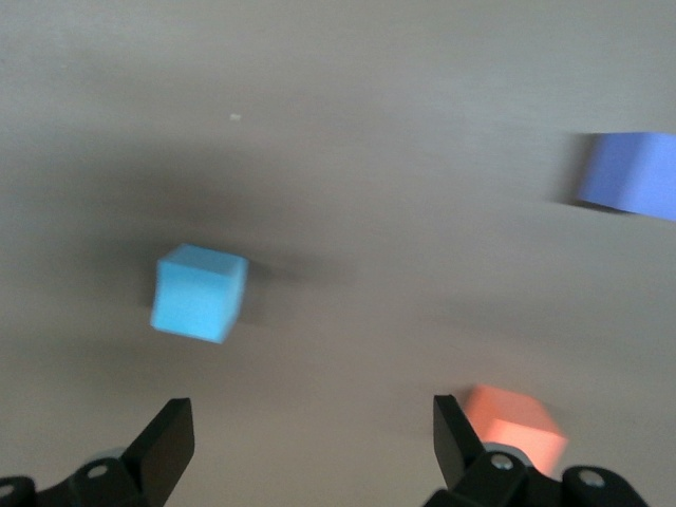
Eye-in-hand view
Someone meant to say 'the right one' of the blue block at pixel x=201, y=280 and the orange block at pixel x=508, y=417, as the camera sees them, but said 'the left one' by mistake. Which did they intend, the orange block at pixel x=508, y=417 or the blue block at pixel x=201, y=280?
the orange block

Suppose the gripper picks items starting from the bottom of the frame and working up. Which of the blue block at pixel x=201, y=280 or the orange block at pixel x=508, y=417 does it pick second?
the blue block

Trimming a strip off just one side edge, which side, right or left, would you crop to cut out the blue block at pixel x=201, y=280 but keep the orange block at pixel x=508, y=417?
left

